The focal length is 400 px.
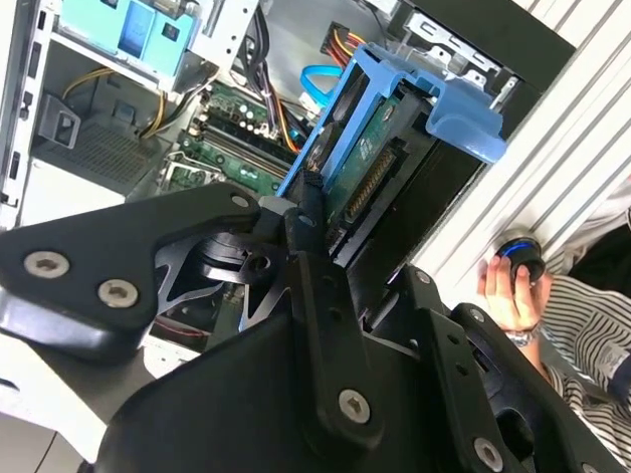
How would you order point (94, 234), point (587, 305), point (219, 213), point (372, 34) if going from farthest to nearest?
point (587, 305), point (372, 34), point (219, 213), point (94, 234)

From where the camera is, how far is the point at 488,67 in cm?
29.5

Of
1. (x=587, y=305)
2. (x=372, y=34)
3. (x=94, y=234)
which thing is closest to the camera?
(x=94, y=234)

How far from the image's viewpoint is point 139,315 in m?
0.07

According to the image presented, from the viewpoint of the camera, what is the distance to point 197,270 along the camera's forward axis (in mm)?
104

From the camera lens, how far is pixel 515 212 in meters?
0.55

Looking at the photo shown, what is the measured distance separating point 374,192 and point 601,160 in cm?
53.8

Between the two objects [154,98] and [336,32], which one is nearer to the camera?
[336,32]

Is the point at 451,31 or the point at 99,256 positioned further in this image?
the point at 451,31

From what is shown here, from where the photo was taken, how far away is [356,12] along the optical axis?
0.42 m

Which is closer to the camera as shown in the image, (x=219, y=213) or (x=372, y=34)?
(x=219, y=213)

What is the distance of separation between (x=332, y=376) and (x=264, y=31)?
1.055ft

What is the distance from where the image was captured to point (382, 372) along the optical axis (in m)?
0.08

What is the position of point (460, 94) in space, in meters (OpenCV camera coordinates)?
(0.040, -0.039, 0.109)

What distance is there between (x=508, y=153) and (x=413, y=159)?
1.508 ft

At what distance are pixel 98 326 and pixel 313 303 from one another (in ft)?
0.13

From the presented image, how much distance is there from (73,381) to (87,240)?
0.084 ft

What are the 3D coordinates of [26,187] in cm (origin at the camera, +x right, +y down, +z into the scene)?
(-25.3, -4.3, 34.5)

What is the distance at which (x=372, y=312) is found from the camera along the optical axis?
0.425ft

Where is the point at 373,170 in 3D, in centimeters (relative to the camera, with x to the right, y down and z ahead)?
(1.7, -2.0, 11.9)

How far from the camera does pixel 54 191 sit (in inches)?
13.74

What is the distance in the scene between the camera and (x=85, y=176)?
34.9 cm

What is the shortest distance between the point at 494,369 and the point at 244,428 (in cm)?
7.4
